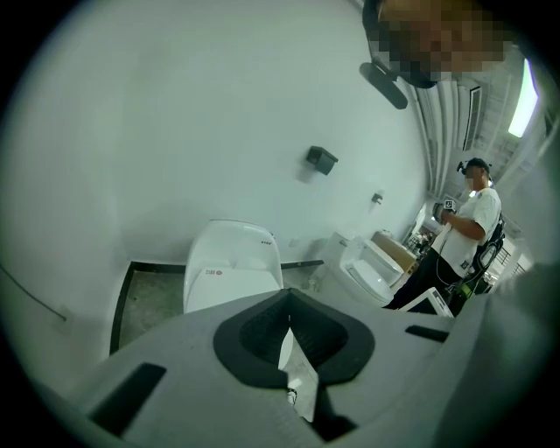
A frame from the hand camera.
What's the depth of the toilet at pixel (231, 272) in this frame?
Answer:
~511mm.
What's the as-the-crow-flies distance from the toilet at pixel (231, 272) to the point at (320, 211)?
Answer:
~872mm.
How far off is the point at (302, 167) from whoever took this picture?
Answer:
~823mm.
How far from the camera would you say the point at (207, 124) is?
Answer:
~480mm.
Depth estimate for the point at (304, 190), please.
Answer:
~927mm.
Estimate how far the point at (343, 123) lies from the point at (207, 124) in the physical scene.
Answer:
~861mm.
